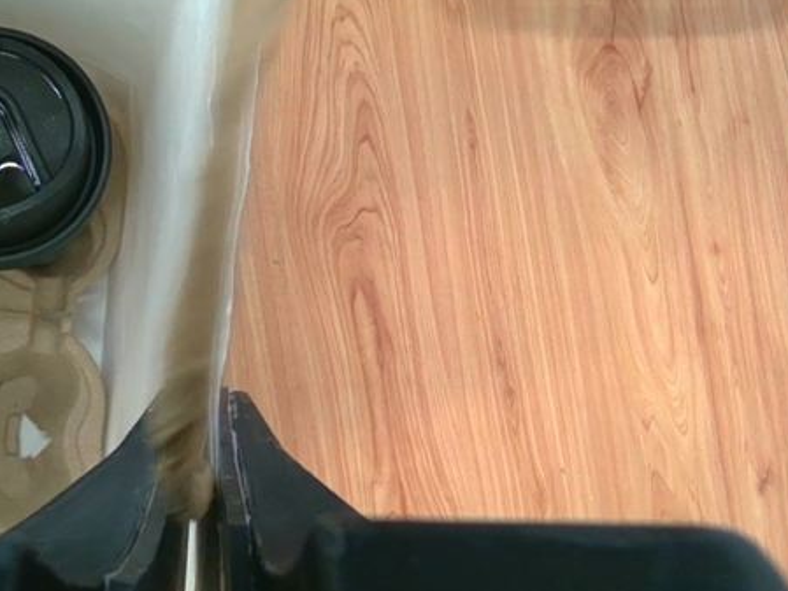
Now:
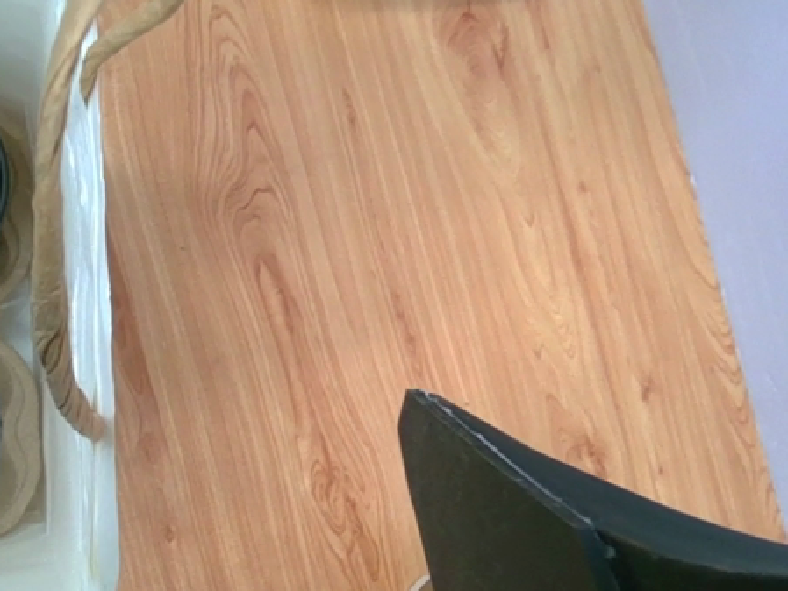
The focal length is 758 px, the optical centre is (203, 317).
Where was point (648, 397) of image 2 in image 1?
[765, 489]
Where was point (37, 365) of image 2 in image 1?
[109, 370]
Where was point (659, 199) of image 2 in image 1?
out of view
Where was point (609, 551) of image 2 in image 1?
on the gripper
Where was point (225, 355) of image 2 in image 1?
[306, 383]
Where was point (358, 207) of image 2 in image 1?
[469, 241]
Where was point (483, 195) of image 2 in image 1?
[606, 244]
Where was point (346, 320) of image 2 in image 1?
[442, 361]
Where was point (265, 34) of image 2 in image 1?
[390, 42]
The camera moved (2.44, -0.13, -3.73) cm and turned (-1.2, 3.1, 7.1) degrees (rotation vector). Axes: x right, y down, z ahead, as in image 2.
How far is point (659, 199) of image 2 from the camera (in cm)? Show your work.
Same point in image 1: out of view, so can't triangulate
Estimated depth ≈ 54.5 cm
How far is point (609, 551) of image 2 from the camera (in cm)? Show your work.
Same point in image 1: it moves with the camera, so can't triangulate
Estimated depth ≈ 7.5 cm
